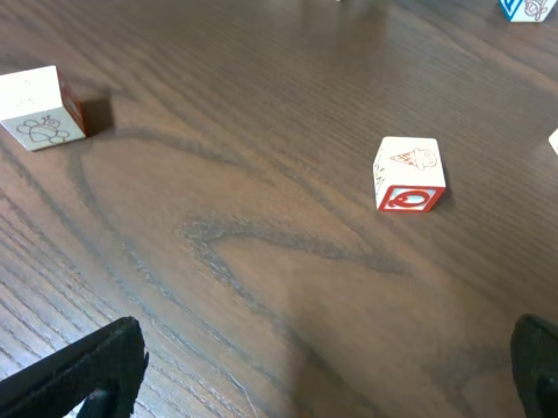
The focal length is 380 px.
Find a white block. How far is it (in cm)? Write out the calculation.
Position in the image: (42, 109)
Opposite edges: (26, 70), (46, 147)
Size in the image = √((46 − 26)² + (147 − 70)²) = 80 px
Actual size ≈ 4.1 cm
Depth = focal length × actual size ÷ size in the image = 380 × 4.1 ÷ 80 = 19.5 cm
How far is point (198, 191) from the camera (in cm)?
20.8
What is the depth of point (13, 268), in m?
0.180
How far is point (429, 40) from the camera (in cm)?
28.5
